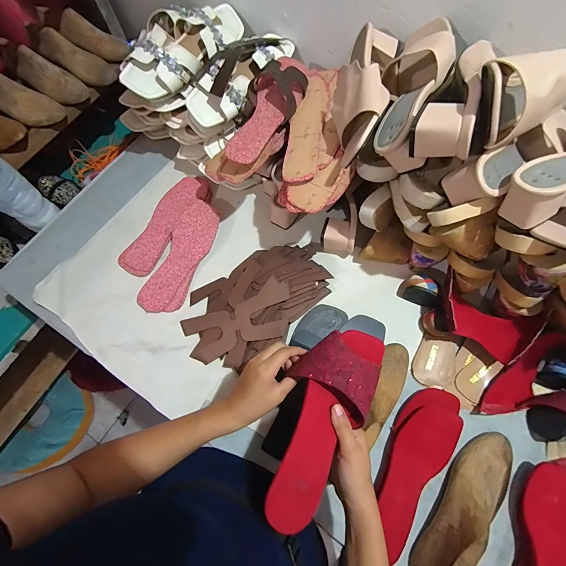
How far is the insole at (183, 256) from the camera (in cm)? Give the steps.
Endpoints: (210, 204), (152, 312)
Real span ≈ 24.5 cm
Apparent span = sqrt((210 - 152)^2 + (312 - 204)^2) = 123 px
Focal length ≈ 300 px
Distance from the camera = focal length * real span / apparent span = 300 * 24.5 / 123 = 59.8 cm
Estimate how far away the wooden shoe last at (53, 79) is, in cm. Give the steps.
Endpoints: (16, 52), (90, 97)
Real span ≈ 19.8 cm
Apparent span = sqrt((90 - 16)^2 + (97 - 52)^2) = 87 px
Distance from the camera = focal length * real span / apparent span = 300 * 19.8 / 87 = 68.3 cm
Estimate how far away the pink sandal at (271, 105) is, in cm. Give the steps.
Endpoints: (295, 60), (236, 163)
Real span ≈ 20.0 cm
Apparent span = sqrt((295 - 236)^2 + (163 - 60)^2) = 119 px
Distance from the camera = focal length * real span / apparent span = 300 * 20.0 / 119 = 50.4 cm
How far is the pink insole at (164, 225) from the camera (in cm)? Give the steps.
Endpoints: (204, 178), (126, 271)
Real span ≈ 25.7 cm
Apparent span = sqrt((204 - 126)^2 + (271 - 178)^2) = 121 px
Distance from the camera = focal length * real span / apparent span = 300 * 25.7 / 121 = 63.7 cm
